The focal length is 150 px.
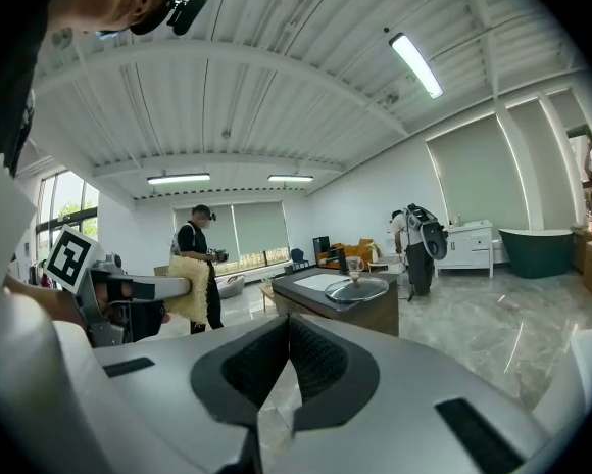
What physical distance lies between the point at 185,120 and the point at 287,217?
4.012 metres

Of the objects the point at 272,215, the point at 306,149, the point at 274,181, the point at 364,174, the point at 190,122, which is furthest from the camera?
the point at 272,215

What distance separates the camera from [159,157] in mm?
1954

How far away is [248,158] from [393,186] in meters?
3.124

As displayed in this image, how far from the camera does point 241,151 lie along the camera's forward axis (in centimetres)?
261.2

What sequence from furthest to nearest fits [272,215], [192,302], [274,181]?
[272,215] > [274,181] > [192,302]

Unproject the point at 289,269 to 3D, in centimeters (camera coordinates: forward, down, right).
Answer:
(480.9, 102.0, -20.8)

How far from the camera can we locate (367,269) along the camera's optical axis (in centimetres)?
325.1

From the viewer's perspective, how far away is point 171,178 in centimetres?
222.4

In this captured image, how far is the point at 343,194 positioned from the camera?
428.0 cm

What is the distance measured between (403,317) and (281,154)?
3.449 meters

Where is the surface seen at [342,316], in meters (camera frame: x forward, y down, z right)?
(0.535, 0.300, 0.178)

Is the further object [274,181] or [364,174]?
[274,181]

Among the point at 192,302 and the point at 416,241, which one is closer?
the point at 192,302

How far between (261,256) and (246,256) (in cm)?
49.4

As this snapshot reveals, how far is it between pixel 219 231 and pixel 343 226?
3666 millimetres

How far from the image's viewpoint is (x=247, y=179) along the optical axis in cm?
389.0

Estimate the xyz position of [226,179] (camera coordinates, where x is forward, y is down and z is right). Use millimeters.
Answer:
(3582, -1474, -1769)

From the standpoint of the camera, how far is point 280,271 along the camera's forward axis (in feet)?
16.109

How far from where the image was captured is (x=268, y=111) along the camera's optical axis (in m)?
1.816

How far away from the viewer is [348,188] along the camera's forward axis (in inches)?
161.39

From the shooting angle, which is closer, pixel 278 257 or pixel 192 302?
pixel 192 302

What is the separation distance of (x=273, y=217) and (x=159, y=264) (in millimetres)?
3688
